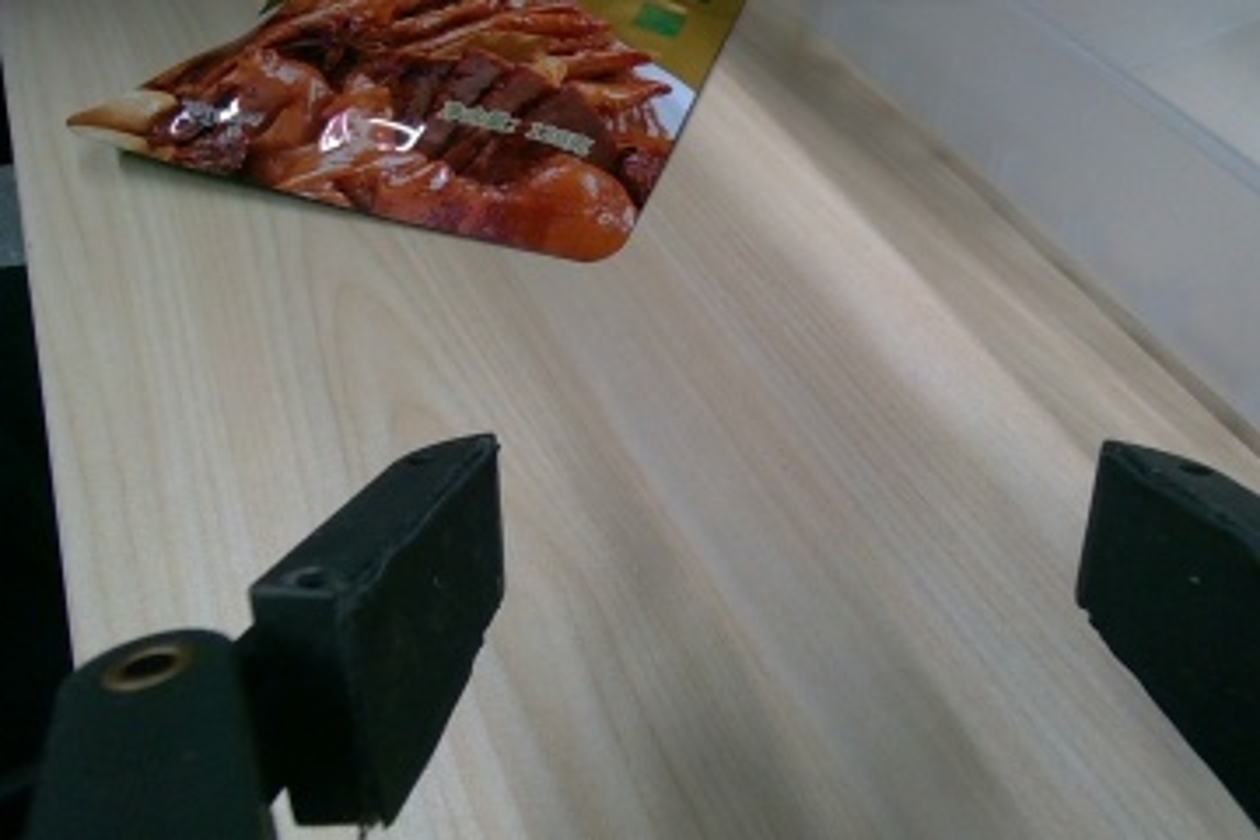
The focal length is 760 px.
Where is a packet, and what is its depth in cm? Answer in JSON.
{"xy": [467, 117], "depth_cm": 20.6}
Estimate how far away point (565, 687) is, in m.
0.132
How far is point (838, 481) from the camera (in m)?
0.152
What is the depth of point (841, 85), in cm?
22.3
